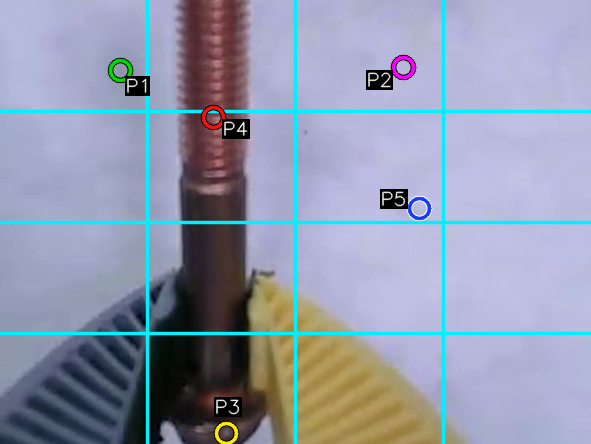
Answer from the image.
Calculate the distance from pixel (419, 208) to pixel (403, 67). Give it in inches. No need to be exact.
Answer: Roughly 1 in in a straight line.
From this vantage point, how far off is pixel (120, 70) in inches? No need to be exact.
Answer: Maybe 5 in.
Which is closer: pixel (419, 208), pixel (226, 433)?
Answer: Pixel (226, 433), it seems.
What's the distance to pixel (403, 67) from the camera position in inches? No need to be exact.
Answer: About 5 in from the camera.
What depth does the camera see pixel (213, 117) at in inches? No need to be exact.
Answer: It's roughly 4 in from the lens.
